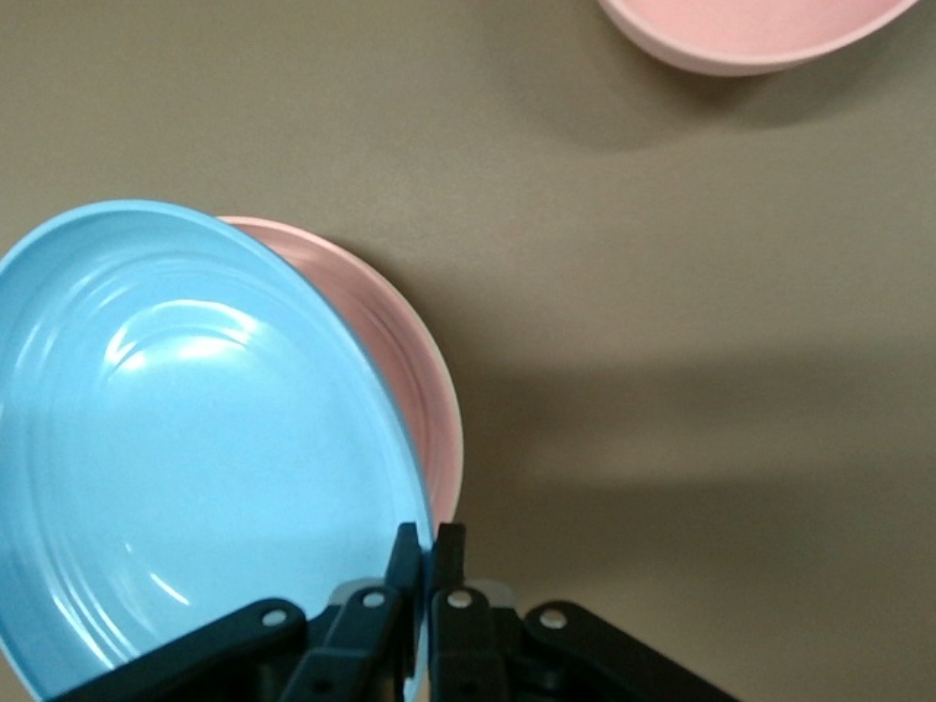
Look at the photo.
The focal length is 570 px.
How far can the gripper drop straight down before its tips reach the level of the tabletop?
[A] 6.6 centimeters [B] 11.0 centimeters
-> [B] 11.0 centimeters
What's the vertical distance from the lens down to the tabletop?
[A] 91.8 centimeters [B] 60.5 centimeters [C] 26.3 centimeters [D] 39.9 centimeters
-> [C] 26.3 centimeters
